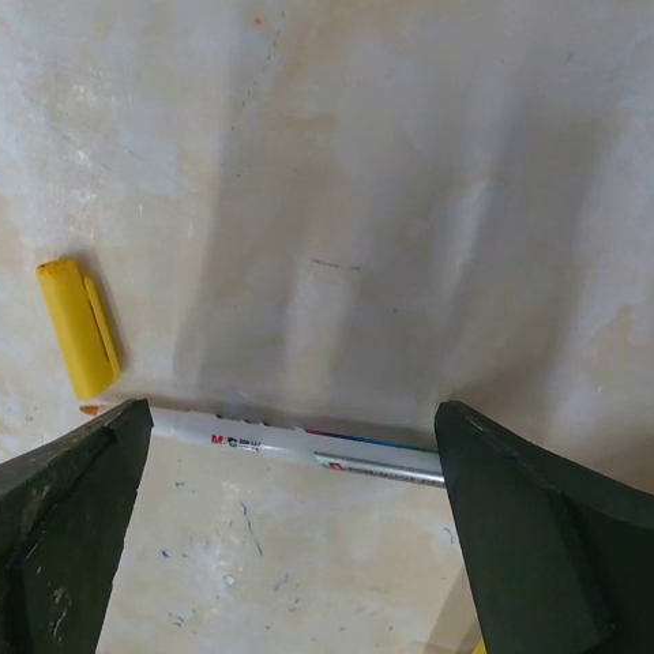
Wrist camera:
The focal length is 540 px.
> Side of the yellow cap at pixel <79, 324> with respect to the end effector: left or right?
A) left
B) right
A
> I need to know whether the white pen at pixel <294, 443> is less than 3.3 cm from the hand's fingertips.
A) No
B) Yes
B
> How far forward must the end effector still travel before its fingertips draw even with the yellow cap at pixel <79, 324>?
20 mm
